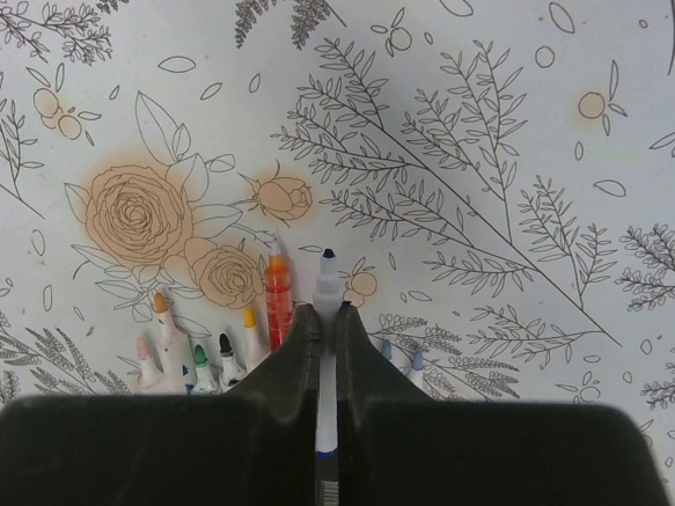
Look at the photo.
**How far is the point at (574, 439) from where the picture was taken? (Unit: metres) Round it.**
around 0.03 metres

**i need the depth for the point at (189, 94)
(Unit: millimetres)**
around 152 millimetres

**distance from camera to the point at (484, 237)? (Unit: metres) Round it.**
around 0.16 metres

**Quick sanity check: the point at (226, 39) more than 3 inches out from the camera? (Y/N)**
Y

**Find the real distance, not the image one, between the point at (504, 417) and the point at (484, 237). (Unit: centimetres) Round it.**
around 14 centimetres

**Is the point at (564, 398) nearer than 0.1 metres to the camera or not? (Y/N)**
N

